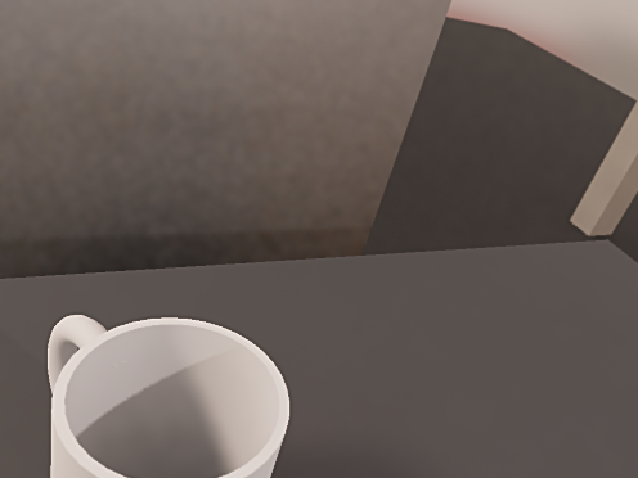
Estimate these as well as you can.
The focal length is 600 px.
Q: what depth is point x=528, y=365 at
Measure in mm.
A: 368
Q: Does the mug located at x=160, y=433 or point x=55, y=195 sit farther from the camera?
A: point x=55, y=195
Q: Looking at this photo, would you say point x=71, y=8 is nearer to the camera than point x=570, y=368?
A: no
